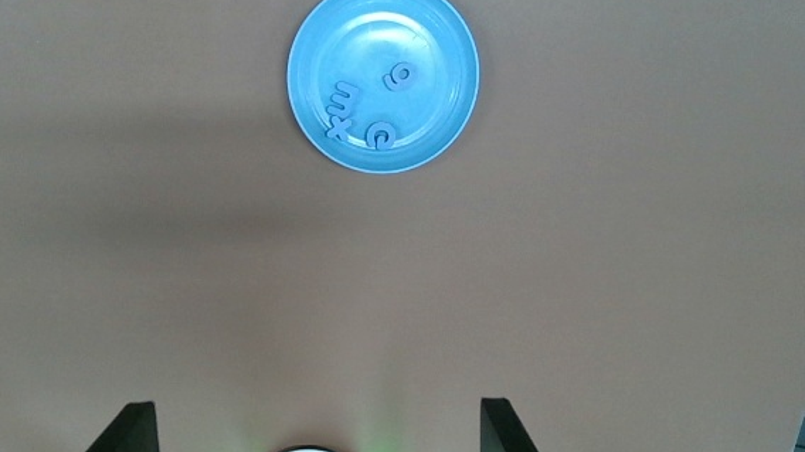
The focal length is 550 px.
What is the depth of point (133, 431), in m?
0.132
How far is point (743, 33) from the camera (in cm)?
57.3
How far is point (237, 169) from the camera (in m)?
0.612
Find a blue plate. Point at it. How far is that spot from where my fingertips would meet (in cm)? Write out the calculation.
Where the fingertips would meet: pixel (318, 408), depth ≈ 16.4 cm
Blue plate: pixel (444, 44), depth ≈ 56.3 cm
Forward = object depth - fingertip depth = 56.3 - 16.4 = 39.9 cm
Right of the fingertips ≈ 10.3 cm
Down from the fingertips ≈ -22.9 cm
Straight-line distance = sqrt(forward^2 + right^2 + down^2) = sqrt(39.9^2 + 10.3^2 + (-22.9)^2) = 47.1 cm
